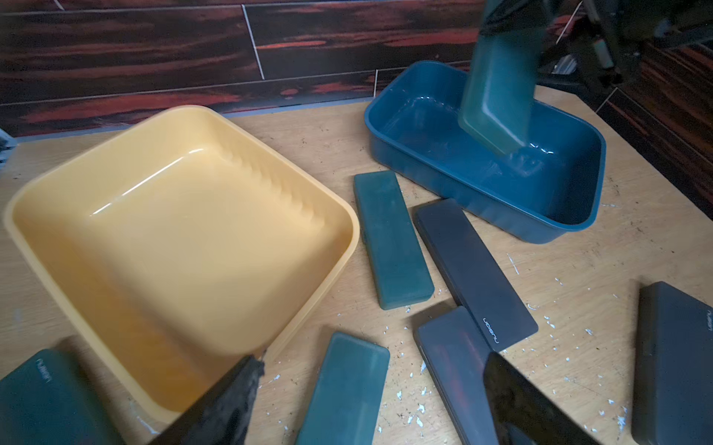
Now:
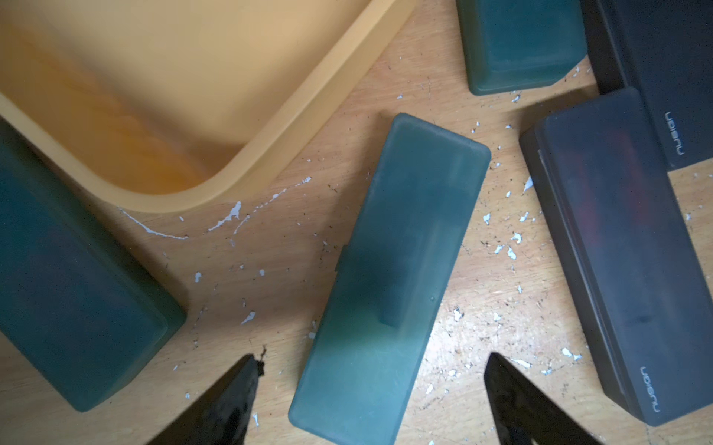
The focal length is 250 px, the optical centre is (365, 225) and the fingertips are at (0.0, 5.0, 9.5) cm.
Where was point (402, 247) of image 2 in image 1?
[338, 427]
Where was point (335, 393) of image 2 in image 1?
out of view
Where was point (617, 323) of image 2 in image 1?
out of view
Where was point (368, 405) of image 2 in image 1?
out of view
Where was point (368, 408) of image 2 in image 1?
out of view
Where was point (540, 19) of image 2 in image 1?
[407, 273]
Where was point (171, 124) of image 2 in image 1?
[192, 345]
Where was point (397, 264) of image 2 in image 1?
[335, 441]
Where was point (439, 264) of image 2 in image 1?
[363, 439]
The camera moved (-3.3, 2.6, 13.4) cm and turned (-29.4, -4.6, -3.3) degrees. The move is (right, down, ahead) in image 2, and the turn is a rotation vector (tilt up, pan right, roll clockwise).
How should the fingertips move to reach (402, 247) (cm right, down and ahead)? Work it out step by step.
Match in image 1: (338, 427)
Lens distortion: small
Without the rotation = (338, 427) rotated by (29.4, 4.6, 3.3) degrees = (356, 266)
Parallax in x = 356 - 402 = -46 px
Pixels from centre = 356 - 365 = -9 px
Depth = (focal length * move right - pixels from centre * move ahead) / parallax = (250 * (-3.3) - (-9) * 13.4) / (-46) = (-825 - (-120.6)) / (-46) = -704.4 / (-46) = 15.3 cm
Right of the camera = (x - centre x) * depth / focal length = (402 - 365) * 15.3 / 250 = 2.3 cm
Down from the camera = (y - centre y) * depth / focal length = (247 - 225) * 15.3 / 250 = 1.3 cm
Offset = (right, down, depth) - fingertips = (2.3, 1.3, 15.3) - (0.0, 5.0, 9.5) = (2.3, -3.7, 5.8) cm
Between the fingers? no
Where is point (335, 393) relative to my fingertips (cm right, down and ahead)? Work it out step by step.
Match in image 1: out of view, so can't triangulate
Depth by eye: about 15.2 cm
Right of the camera: about -1.8 cm
Down from the camera: about 9.6 cm
Offset = (right, down, depth) - fingertips = (-1.8, 9.6, 15.2) - (0.0, 5.0, 9.5) = (-1.8, 4.6, 5.7) cm
Between the fingers? no
